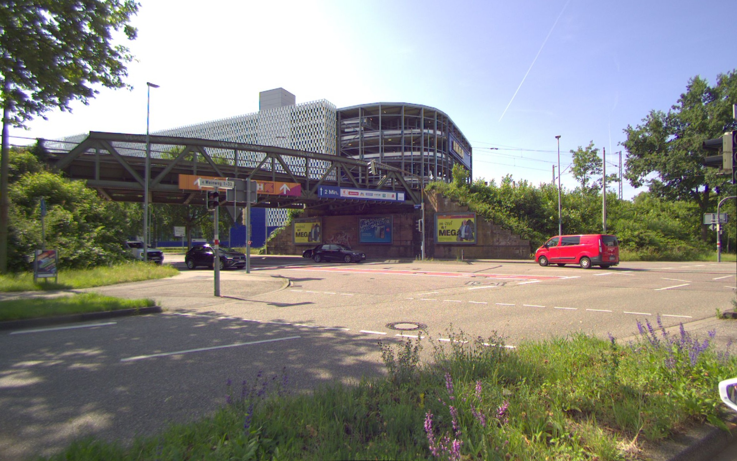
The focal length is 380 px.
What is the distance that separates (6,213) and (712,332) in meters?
24.4

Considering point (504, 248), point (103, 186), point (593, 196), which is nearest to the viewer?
point (103, 186)

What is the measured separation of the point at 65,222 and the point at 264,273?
432 inches

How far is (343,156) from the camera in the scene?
111ft

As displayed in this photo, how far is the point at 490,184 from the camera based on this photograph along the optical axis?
133 ft

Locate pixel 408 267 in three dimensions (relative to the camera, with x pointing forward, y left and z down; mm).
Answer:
(21481, -2102, 1847)

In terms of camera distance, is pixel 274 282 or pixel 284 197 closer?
pixel 274 282

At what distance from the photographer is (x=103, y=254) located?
18.5 meters

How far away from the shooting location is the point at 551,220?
1385 inches

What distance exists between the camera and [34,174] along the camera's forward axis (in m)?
19.8

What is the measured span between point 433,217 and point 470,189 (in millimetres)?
5594

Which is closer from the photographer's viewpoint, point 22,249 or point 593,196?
point 22,249

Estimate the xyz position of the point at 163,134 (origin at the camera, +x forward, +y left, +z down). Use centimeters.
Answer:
(2671, 1467, -670)

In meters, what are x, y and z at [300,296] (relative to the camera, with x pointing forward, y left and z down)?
(11.04, 2.06, 1.78)

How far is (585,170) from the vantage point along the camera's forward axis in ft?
139

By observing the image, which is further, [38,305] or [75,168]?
[75,168]

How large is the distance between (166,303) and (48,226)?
1362cm

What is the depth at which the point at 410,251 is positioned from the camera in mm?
37148

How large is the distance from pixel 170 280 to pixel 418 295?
9.29m

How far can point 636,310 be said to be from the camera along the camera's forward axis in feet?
27.3

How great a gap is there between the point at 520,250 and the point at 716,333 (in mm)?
27956

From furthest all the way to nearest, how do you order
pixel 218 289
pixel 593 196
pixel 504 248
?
pixel 593 196
pixel 504 248
pixel 218 289

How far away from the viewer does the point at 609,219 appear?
36308 mm
